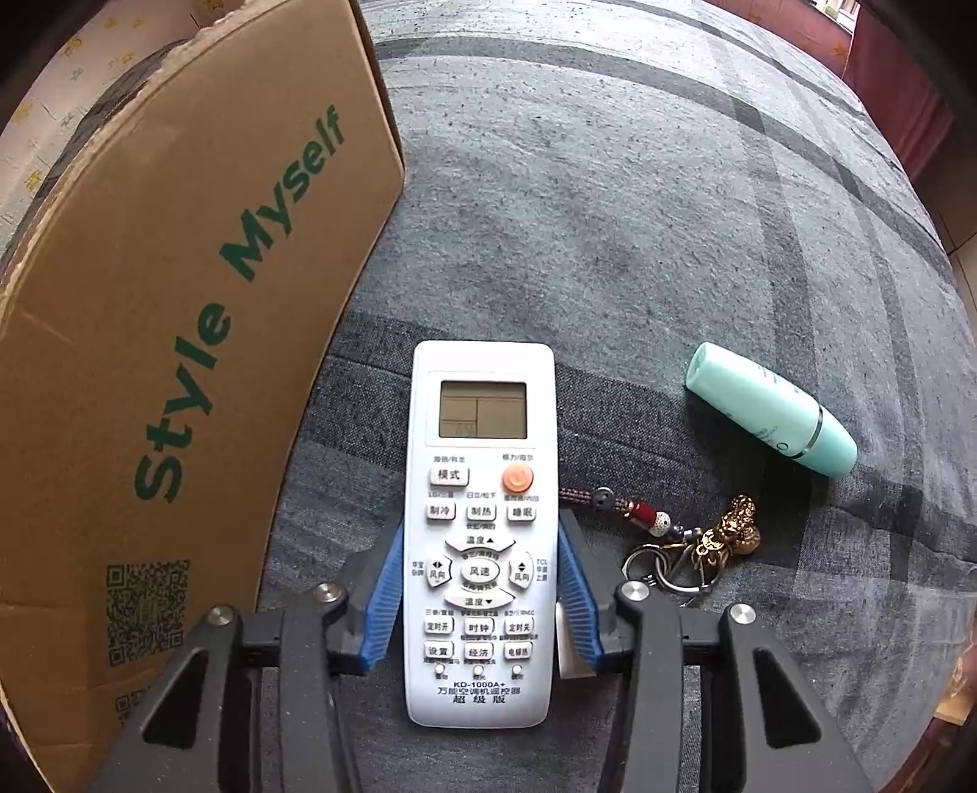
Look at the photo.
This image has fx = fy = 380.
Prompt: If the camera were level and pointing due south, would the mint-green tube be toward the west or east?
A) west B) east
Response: A

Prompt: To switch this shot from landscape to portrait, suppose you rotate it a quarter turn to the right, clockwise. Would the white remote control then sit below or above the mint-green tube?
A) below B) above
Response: B

